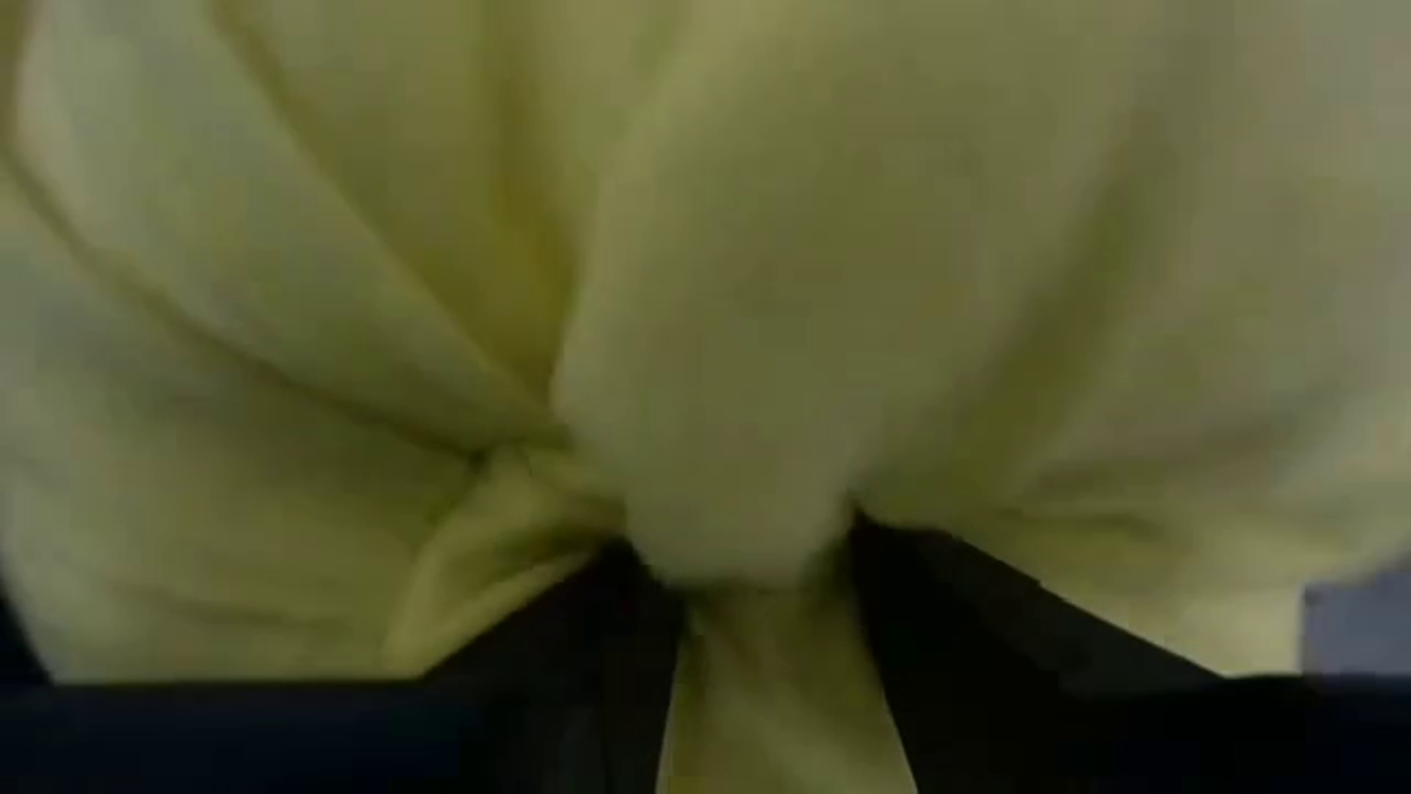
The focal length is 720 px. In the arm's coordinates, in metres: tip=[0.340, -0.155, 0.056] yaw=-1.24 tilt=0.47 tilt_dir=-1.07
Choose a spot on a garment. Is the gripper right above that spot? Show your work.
Garment: at (497, 283)
Where the gripper would land: (777, 528)
Error right in the image ≈ -0.038 m
Error up in the image ≈ 0.040 m
Image right, in the arm's axes = (cos(yaw), sin(yaw)) = (cos(-1.24), sin(-1.24)) = (0.325, -0.946)
Image up, in the arm's axes = (-sin(yaw), cos(yaw)) = (0.946, 0.325)
Move = error right × image right + error up × image up = -0.038 × (0.325, -0.946) + 0.040 × (0.946, 0.325) = (0.025, 0.049) m
Goal = tip + move = (0.340, -0.155) + (0.025, 0.049) = (0.365, -0.106) m
Length of the move = √(0.025² + 0.049²) = 0.055 m
Lined up (within 0.02 m)? 0.055 ≥ 0.02, so no
